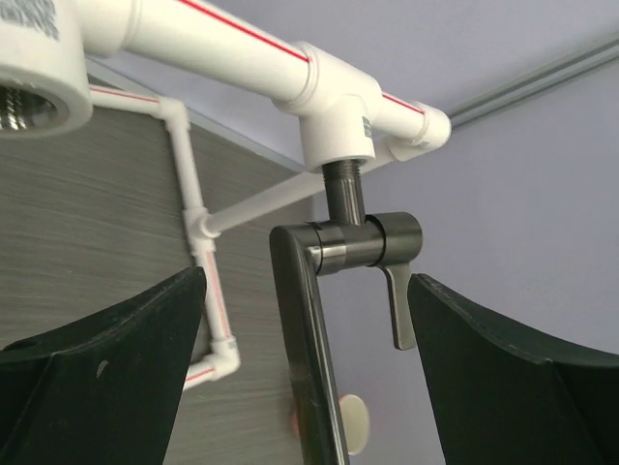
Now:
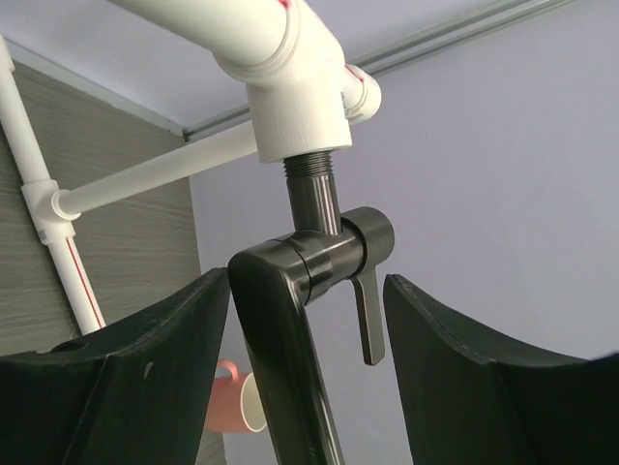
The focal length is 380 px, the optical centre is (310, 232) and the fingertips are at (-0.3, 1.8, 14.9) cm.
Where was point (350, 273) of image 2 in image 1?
[372, 260]
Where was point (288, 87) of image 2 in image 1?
[319, 115]
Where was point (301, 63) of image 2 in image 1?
[321, 100]
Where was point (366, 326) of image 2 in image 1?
[394, 313]
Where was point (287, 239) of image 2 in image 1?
[313, 224]
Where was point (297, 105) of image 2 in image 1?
[324, 126]
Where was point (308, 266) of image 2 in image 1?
[322, 243]
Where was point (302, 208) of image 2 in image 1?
[333, 203]
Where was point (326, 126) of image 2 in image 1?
[346, 140]
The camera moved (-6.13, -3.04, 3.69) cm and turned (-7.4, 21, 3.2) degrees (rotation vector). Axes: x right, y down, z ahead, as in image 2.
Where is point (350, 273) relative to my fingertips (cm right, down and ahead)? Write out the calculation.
Same point in image 1: (372, 260)
Lens distortion: small
Without the rotation = (372, 260) rotated by (7.4, -21, -3.2) degrees = (231, 211)
Parallax in x = 231 - 350 = -119 px
Pixels from centre = 231 - 310 = -79 px
Depth = (focal length · move right - pixels from centre · move ahead) / parallax = (380 · (-6.13) - (-79) · 3.69) / (-119) = (-2329.4 - (-291.51)) / (-119) = -2037.89 / (-119) = 17.1 cm
Right of the camera = (x - centre x) · depth / focal length = (350 - 310) · 17.1 / 380 = 1.8 cm
Down from the camera = (y - centre y) · depth / focal length = (273 - 232) · 17.1 / 380 = 1.8 cm
Offset = (right, down, depth) - fingertips = (1.8, 1.8, 17.1) - (-0.3, 1.8, 14.9) = (2.1, 0.0, 2.2) cm
Between the fingers? maybe
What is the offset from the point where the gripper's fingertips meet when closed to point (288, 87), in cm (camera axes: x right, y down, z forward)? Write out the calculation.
Same point in image 1: (319, 115)
Lens distortion: small
Without the rotation = (319, 115) rotated by (7.4, -21, -3.2) degrees = (162, 52)
Parallax in x = 162 - 288 = -126 px
Pixels from centre = 162 - 310 = -148 px
Depth = (focal length · move right - pixels from centre · move ahead) / parallax = (380 · (-6.13) - (-148) · 3.69) / (-126) = (-2329.4 - (-546.12)) / (-126) = -1783.28 / (-126) = 14.2 cm
Right of the camera = (x - centre x) · depth / focal length = (288 - 310) · 14.2 / 380 = -0.8 cm
Down from the camera = (y - centre y) · depth / focal length = (87 - 232) · 14.2 / 380 = -5.4 cm
Offset = (right, down, depth) - fingertips = (-0.8, -5.4, 14.2) - (-0.3, 1.8, 14.9) = (-0.5, -7.2, -0.7) cm
Between the fingers? no
